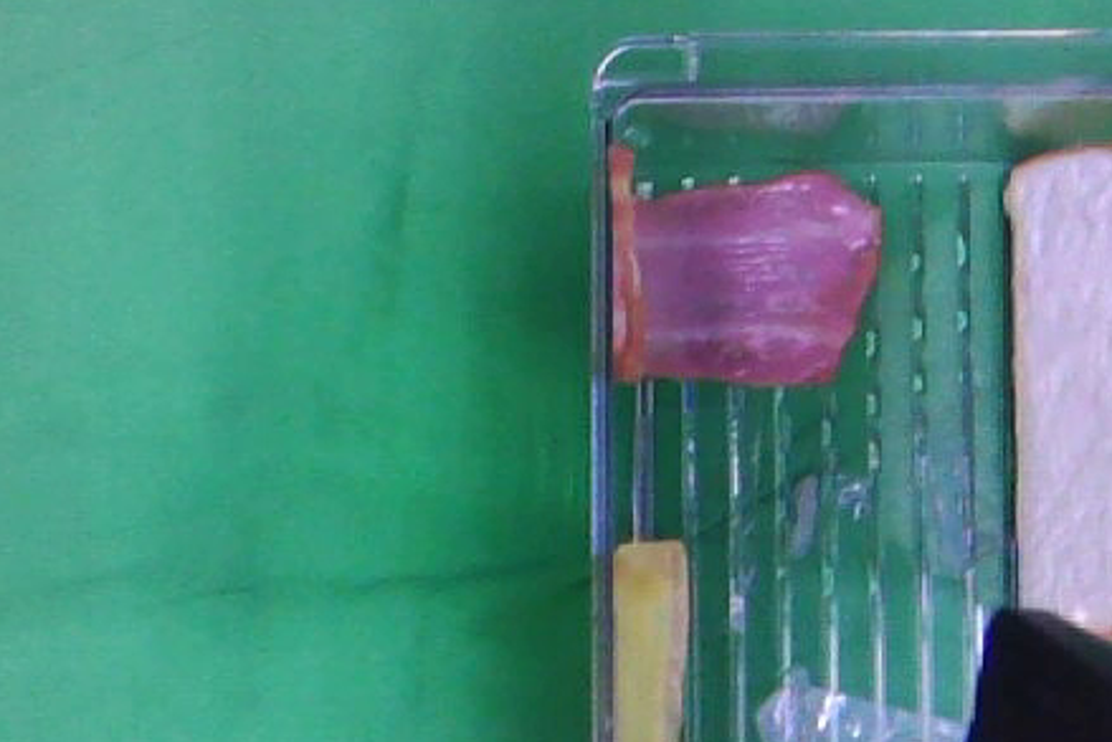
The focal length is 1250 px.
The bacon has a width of 4.8 centimetres.
